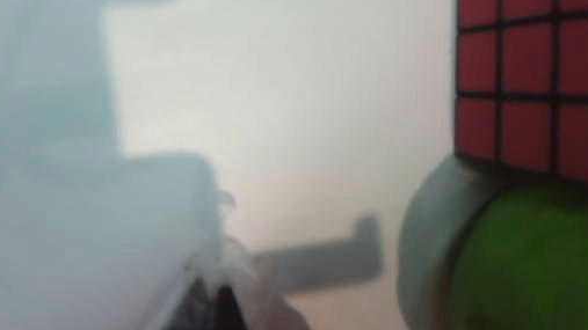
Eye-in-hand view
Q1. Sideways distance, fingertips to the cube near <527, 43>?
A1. 7.5 centimetres right

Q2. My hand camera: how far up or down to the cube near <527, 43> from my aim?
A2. 2.6 centimetres up

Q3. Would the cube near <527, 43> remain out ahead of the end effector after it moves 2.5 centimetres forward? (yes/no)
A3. yes

